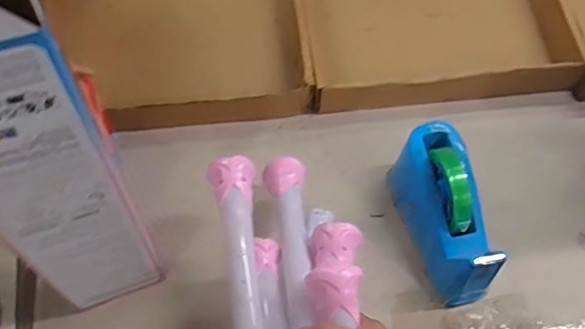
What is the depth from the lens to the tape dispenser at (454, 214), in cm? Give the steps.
Edges: (414, 129), (478, 300)
Actual size across the line of sight ~ 21.8 cm
Size in pixels = sqrt((478 - 414)**2 + (300 - 129)**2) = 183 px
Focal length ~ 530 px
Depth = focal length * actual size / size in pixels = 530 * 21.8 / 183 = 63.1 cm
